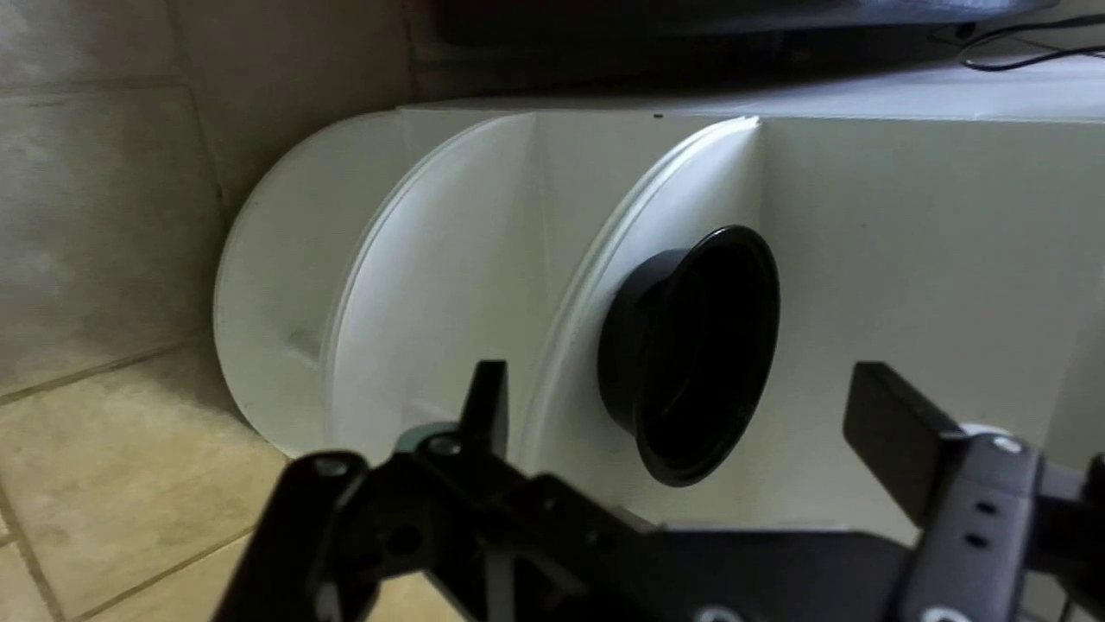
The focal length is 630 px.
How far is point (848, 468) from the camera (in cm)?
53.6
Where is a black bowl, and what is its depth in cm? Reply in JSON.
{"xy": [692, 316], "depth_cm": 49.1}
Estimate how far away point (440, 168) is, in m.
0.612
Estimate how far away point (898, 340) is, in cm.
47.9
